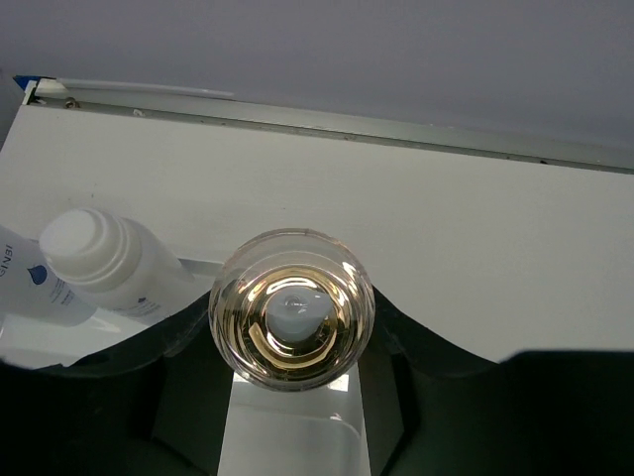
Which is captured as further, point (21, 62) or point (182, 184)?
point (21, 62)

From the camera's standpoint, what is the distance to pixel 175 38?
12.19 inches

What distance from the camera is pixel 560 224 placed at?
1.080 feet

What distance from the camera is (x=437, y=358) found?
7.5cm

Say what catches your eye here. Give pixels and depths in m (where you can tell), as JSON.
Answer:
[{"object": "amber bottle", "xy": [292, 306], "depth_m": 0.102}, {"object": "clear white-capped bottle", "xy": [109, 263]}]

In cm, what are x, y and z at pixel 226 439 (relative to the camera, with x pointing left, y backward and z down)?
(5.8, -25.9, 13.2)

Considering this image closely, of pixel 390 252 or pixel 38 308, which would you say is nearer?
pixel 38 308

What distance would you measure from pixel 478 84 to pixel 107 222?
305 millimetres

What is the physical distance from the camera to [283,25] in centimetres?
28.7

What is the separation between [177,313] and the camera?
4.19 inches

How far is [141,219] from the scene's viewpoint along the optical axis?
315mm

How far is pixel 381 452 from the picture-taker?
0.090 metres

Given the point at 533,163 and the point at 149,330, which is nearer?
the point at 149,330

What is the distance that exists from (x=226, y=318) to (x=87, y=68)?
36.4 centimetres

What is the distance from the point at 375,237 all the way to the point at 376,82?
0.442ft

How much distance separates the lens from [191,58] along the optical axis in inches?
12.96

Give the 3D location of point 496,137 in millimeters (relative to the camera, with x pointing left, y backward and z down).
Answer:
(-177, -370, -103)

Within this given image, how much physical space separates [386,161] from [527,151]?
5.58 inches
